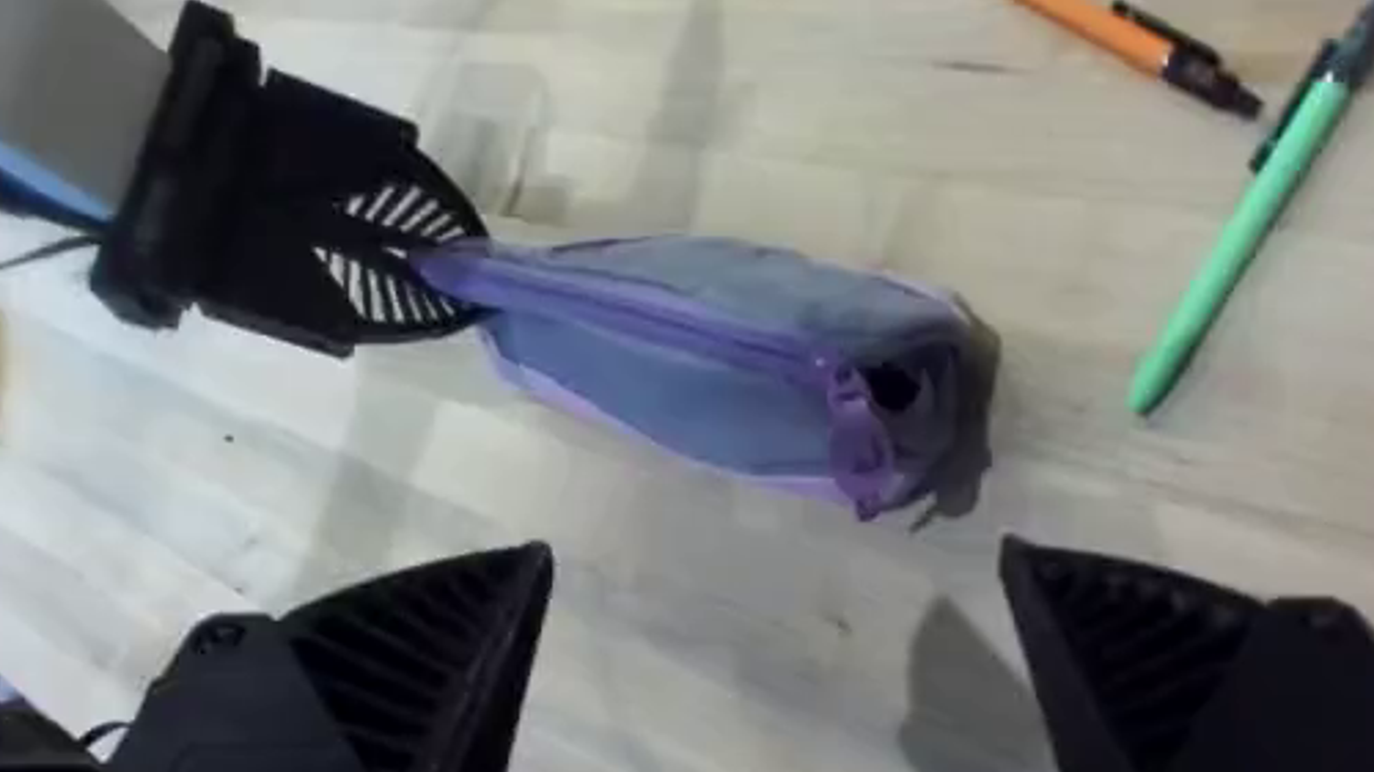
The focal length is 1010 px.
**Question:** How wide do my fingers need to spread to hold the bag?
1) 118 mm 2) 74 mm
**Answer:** 2

